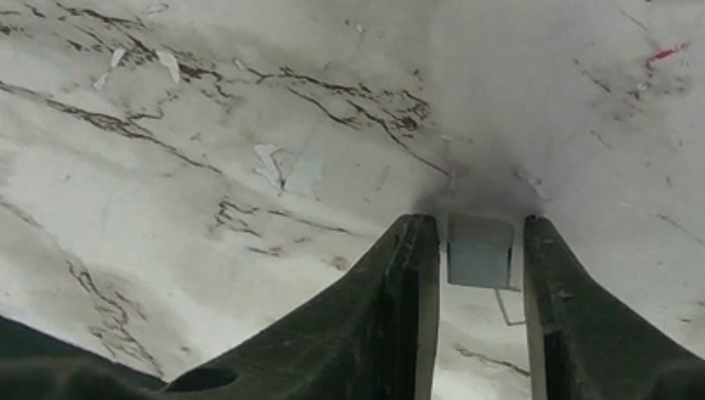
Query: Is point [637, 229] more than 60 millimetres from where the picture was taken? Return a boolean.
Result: True
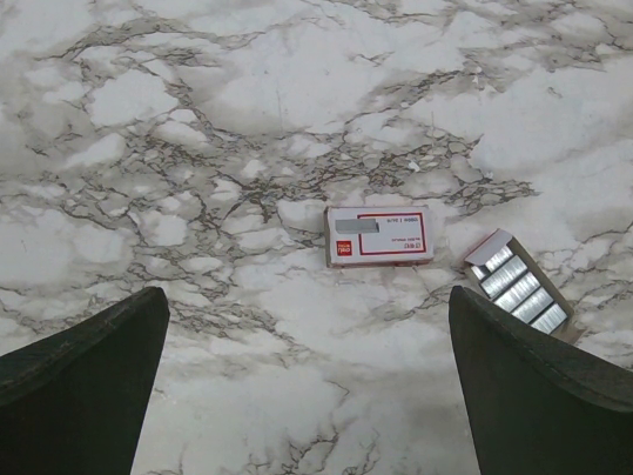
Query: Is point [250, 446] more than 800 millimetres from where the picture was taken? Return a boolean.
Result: False
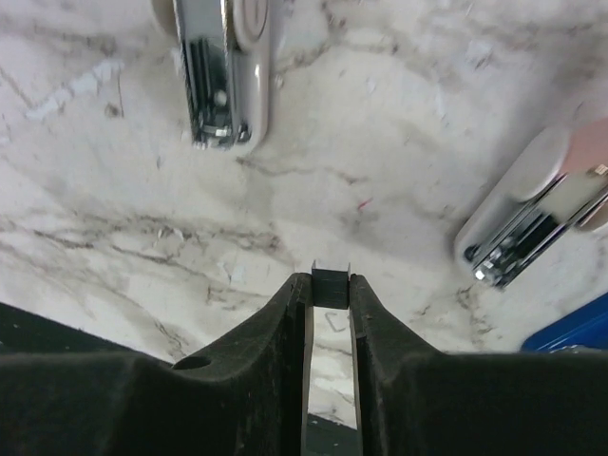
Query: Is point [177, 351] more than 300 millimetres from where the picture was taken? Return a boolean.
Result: False
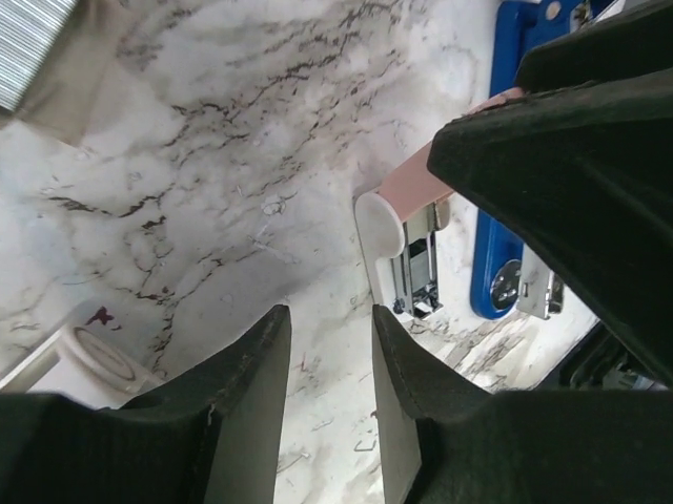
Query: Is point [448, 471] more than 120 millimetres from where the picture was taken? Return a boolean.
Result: False
